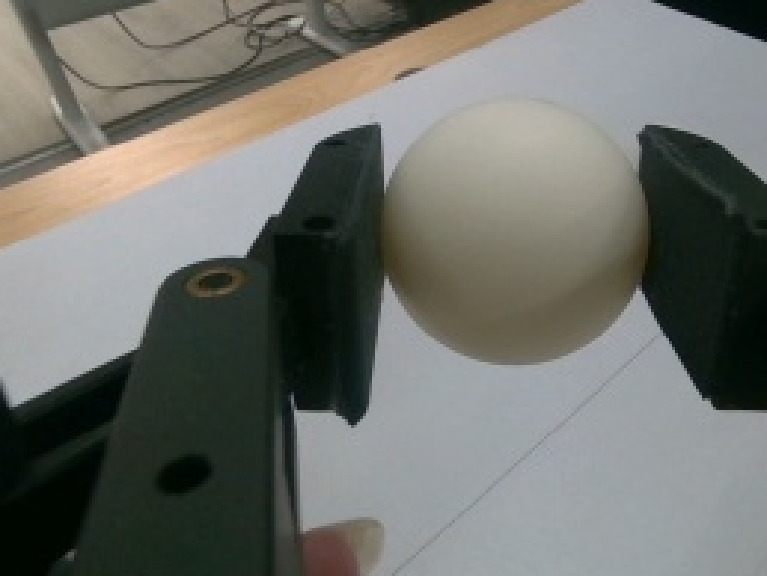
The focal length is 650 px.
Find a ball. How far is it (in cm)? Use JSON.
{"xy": [515, 218], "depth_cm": 9.9}
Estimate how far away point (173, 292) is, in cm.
7.4
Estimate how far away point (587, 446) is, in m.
0.28
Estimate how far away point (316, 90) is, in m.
0.56
